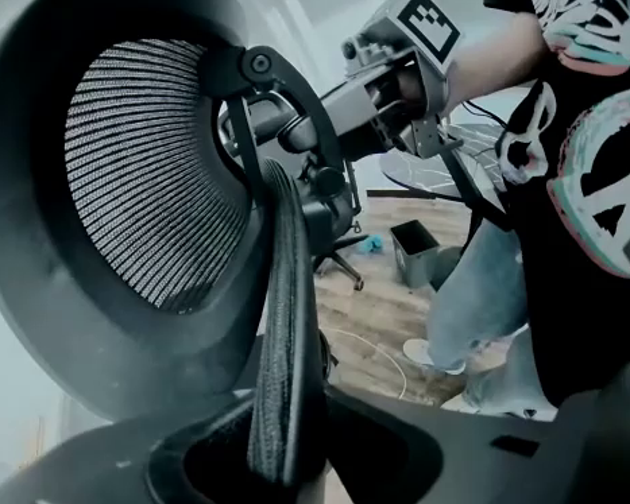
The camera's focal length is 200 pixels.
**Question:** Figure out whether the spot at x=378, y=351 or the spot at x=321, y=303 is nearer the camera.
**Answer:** The spot at x=378, y=351.

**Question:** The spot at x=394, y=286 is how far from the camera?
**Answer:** About 1.2 m.

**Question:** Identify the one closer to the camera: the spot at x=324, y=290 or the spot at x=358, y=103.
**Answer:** The spot at x=358, y=103.

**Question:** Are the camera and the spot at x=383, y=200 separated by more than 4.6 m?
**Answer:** No.

